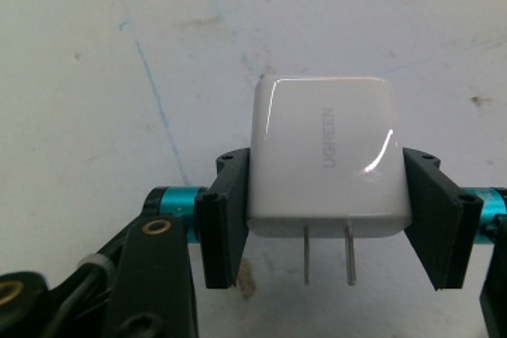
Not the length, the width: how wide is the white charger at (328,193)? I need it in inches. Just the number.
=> 1.9
